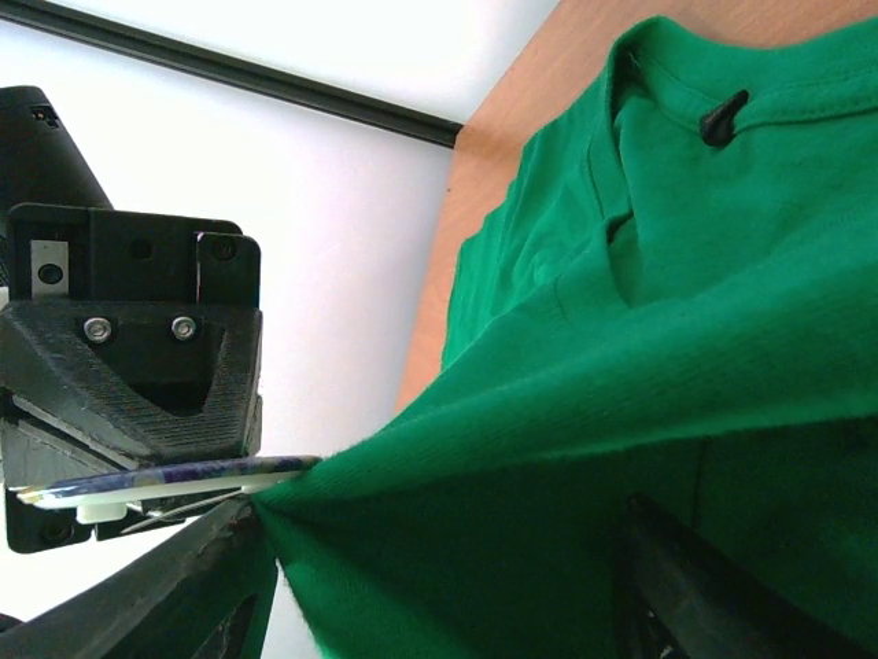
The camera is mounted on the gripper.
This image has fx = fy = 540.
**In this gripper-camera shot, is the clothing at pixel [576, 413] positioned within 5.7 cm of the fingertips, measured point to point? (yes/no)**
yes

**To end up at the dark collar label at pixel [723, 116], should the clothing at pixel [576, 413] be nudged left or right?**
right

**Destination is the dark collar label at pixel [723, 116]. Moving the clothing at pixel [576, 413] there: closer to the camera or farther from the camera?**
farther

